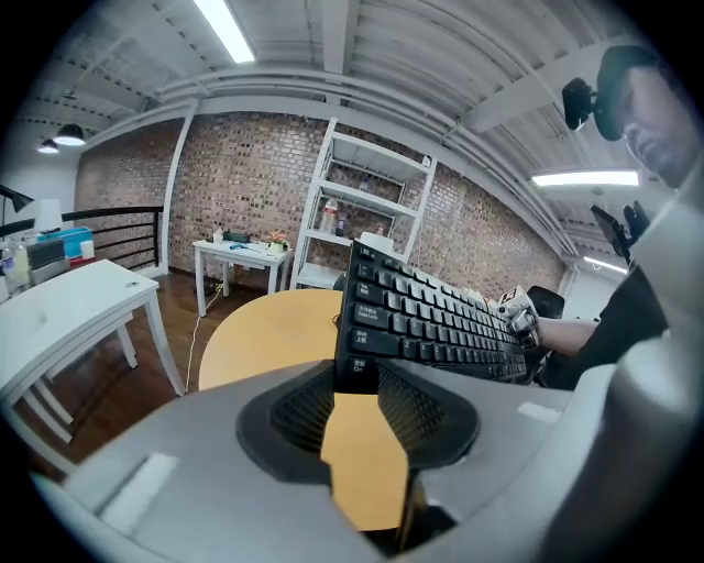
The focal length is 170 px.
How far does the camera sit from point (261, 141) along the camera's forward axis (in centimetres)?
151.9

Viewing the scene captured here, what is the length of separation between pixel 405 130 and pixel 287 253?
210.8 centimetres

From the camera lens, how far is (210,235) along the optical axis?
175.7 cm

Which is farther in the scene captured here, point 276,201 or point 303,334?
point 276,201

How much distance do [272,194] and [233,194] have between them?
0.524m

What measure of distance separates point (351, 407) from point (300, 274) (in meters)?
1.358

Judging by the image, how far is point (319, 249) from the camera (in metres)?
2.013

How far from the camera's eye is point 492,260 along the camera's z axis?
2.345m

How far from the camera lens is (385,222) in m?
2.012

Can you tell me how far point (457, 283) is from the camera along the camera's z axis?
7.826 feet

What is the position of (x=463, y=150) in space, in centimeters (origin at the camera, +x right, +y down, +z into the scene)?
(135.0, -159.9, 152.3)

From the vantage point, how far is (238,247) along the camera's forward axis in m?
1.255

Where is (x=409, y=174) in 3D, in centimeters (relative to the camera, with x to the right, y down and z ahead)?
(56.3, -107.2, 149.0)

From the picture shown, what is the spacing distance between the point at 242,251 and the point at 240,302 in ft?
3.064

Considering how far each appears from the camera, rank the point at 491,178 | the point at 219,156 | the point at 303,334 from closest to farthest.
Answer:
1. the point at 303,334
2. the point at 219,156
3. the point at 491,178

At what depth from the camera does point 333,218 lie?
1360mm

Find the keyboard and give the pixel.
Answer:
[440,319]

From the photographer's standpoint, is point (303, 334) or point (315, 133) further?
point (315, 133)
